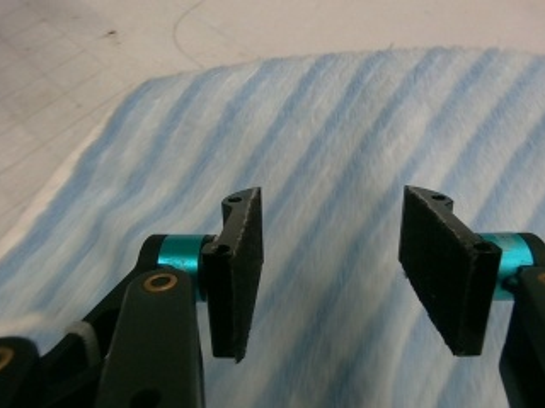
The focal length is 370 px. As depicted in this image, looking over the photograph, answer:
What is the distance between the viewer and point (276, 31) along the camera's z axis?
0.655 ft

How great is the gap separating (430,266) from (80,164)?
0.146 metres

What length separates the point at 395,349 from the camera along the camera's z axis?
0.404ft

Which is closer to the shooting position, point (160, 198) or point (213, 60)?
point (160, 198)

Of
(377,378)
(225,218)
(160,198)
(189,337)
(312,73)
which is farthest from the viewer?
(312,73)

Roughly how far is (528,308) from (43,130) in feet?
0.636

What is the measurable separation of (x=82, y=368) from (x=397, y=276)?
0.346ft

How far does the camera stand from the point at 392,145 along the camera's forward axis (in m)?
0.162

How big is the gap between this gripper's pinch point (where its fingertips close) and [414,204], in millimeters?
28

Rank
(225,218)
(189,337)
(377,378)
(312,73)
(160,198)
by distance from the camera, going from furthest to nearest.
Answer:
(312,73), (160,198), (377,378), (225,218), (189,337)

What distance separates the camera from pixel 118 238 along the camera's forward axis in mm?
146

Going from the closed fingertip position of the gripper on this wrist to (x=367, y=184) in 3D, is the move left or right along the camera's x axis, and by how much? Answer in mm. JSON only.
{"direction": "right", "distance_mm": 24}

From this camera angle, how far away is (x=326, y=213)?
148 mm

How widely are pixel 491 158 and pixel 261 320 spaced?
0.120 metres

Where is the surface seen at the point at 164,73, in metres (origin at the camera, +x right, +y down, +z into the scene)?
(-0.054, -0.065, 0.188)

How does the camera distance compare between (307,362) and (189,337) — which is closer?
(189,337)

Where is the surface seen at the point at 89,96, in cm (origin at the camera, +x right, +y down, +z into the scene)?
(-8.8, -5.2, 18.3)

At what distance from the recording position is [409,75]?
181 millimetres

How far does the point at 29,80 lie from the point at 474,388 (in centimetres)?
23.4

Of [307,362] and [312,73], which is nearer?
[307,362]

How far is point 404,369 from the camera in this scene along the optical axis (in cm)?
12.0

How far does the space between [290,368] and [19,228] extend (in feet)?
0.385

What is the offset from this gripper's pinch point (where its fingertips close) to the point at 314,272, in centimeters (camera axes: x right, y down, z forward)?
(0.0, 1.9, 2.5)

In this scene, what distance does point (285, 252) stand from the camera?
0.141 meters

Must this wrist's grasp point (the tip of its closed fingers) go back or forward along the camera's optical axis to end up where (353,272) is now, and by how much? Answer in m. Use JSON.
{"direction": "forward", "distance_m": 0.025}

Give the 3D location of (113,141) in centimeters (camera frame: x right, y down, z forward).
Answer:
(-7.0, -2.8, 16.9)

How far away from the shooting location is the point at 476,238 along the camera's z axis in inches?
2.82
